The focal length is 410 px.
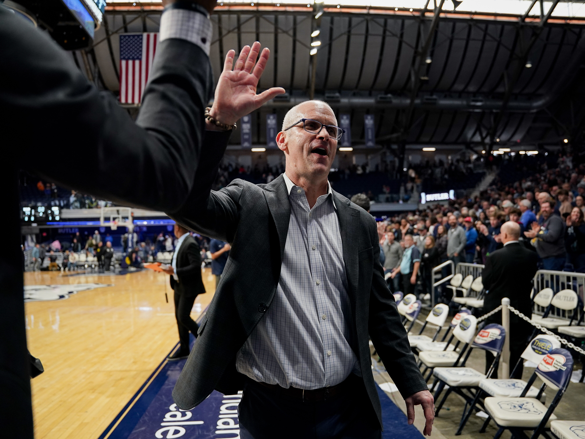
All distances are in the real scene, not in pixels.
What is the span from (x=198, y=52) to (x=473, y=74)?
26.7 metres

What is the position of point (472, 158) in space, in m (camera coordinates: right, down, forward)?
(12.85, -4.34, 28.90)

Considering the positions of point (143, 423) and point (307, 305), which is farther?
point (143, 423)

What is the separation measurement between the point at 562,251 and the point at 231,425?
6.02 meters

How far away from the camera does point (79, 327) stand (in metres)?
7.93

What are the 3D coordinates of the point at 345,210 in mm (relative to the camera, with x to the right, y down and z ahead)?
(243, -43, 1861)

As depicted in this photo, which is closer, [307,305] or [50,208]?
[307,305]

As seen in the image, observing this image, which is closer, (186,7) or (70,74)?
(70,74)

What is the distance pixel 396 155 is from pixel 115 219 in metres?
18.3

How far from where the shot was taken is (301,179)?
1847 millimetres

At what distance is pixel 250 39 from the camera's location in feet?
67.5

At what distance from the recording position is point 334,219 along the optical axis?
1849 millimetres

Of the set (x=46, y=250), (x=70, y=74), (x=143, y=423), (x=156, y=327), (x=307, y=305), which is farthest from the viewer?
(x=46, y=250)

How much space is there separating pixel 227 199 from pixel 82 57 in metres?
21.8

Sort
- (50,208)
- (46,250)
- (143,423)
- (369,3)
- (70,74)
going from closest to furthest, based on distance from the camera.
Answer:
1. (70,74)
2. (143,423)
3. (369,3)
4. (50,208)
5. (46,250)

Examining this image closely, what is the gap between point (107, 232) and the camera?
29.1 m

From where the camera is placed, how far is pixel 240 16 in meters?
18.2

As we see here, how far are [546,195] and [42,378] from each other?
815 centimetres

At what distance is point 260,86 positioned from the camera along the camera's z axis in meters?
22.9

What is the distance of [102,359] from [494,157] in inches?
945

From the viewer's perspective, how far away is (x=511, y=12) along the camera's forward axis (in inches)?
720

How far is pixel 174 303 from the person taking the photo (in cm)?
600

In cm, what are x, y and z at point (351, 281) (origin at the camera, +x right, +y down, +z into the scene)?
(24, 25, 167)
